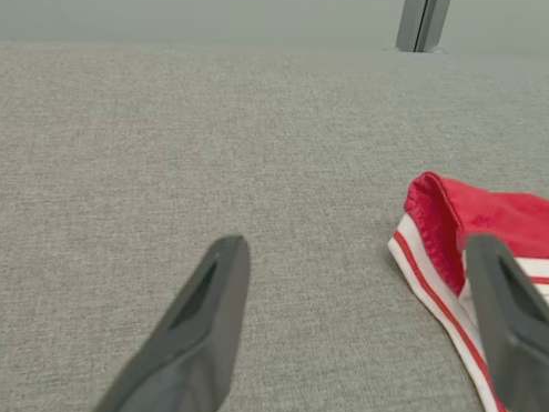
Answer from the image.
Would you say the point at column 300, row 215 is behind the point at column 324, row 140, depth-wise, from the camera's view? (Y/N) N
Tell me how far into the scene the point at column 351, row 80 sits, measured from the camera. I need it in centimetres. 36.8 centimetres
Find the distance between the point at column 161, row 97 and the camera. I need it in centimetres. 33.8 centimetres
how far away is the point at column 402, row 39 from the camera in this shot
I need it in centimetres. 72.7 centimetres
At what distance from the camera does the point at column 502, row 201 appear in centimetres? 23.5 centimetres
From where this photo was taken, how far away is the point at column 229, row 2 in centimetres? 67.7 centimetres
